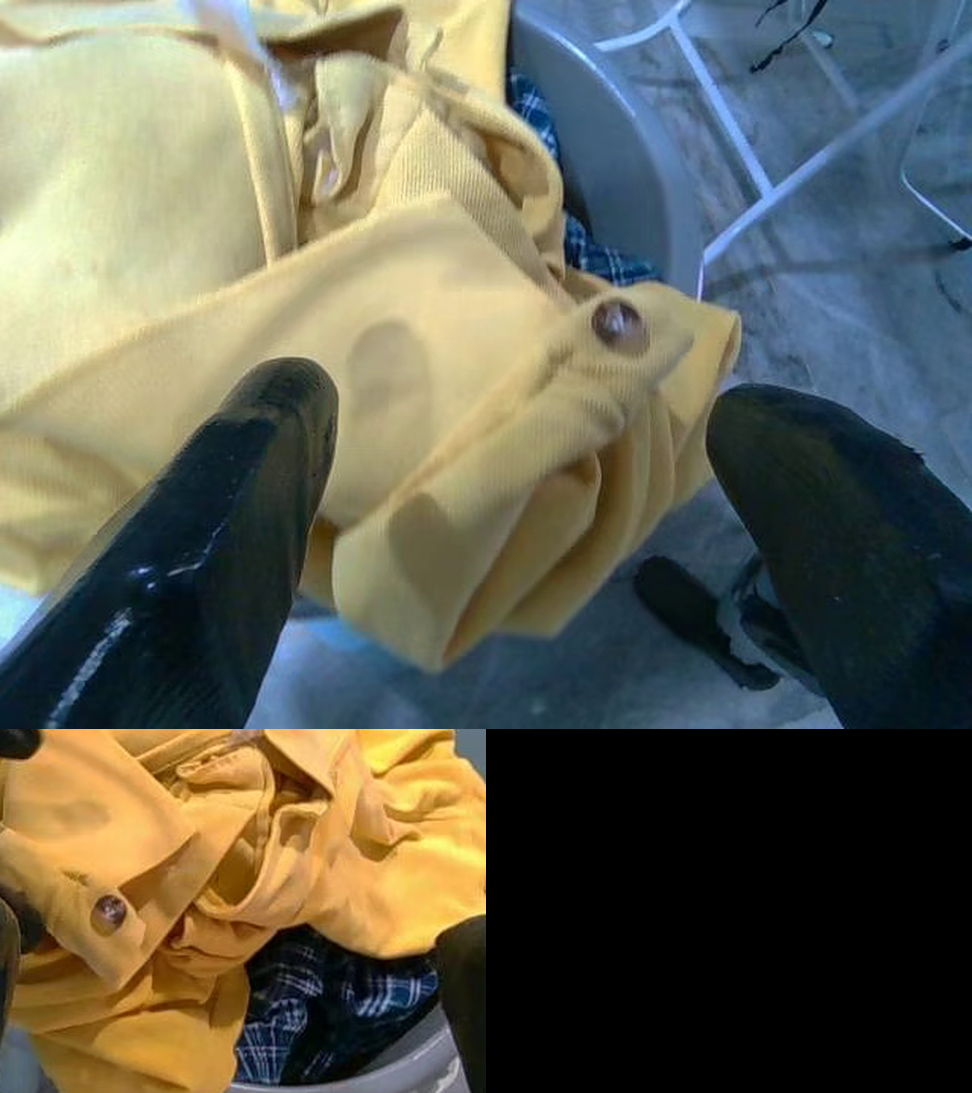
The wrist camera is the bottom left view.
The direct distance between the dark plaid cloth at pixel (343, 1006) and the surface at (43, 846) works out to 19.6 cm.
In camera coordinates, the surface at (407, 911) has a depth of 37.8 cm.
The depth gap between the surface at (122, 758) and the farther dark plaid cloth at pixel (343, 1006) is 10.1 cm.
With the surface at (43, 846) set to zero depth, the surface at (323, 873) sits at 4.5 cm.
